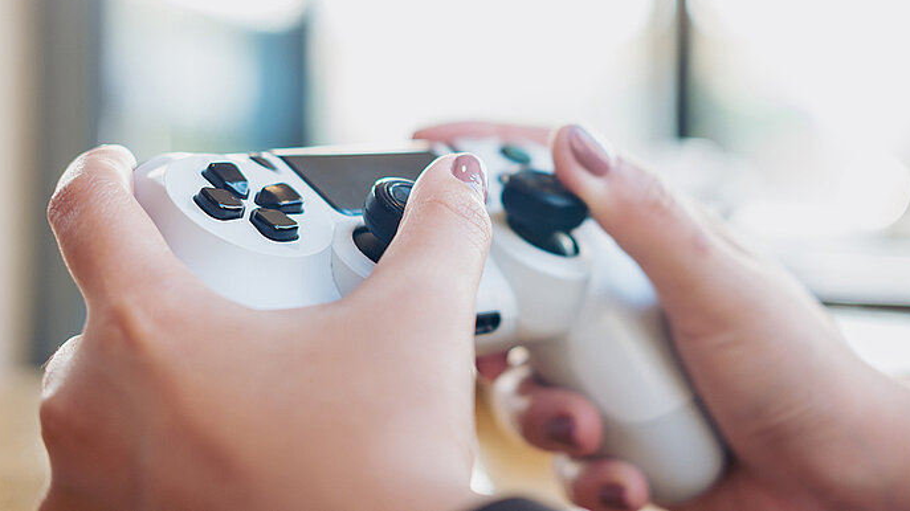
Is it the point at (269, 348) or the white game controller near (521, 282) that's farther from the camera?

The white game controller near (521, 282).

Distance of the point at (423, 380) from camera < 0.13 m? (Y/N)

N.

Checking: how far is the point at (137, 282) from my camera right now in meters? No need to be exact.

0.18 m.

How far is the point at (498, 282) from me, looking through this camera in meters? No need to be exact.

0.26 m.

